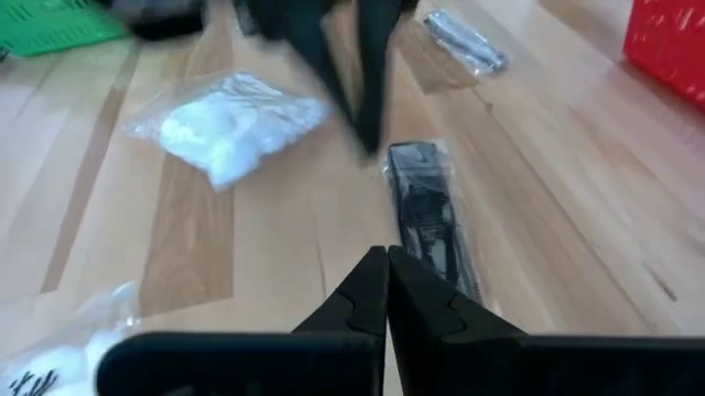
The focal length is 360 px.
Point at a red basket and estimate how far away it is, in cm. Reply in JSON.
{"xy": [672, 45], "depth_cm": 20.6}
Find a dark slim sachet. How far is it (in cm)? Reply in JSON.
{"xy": [430, 215], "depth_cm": 18.2}
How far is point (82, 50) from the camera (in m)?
0.352
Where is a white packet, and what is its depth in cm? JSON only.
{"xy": [226, 122], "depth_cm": 20.2}
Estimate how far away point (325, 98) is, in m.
0.254
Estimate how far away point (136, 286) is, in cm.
17.6
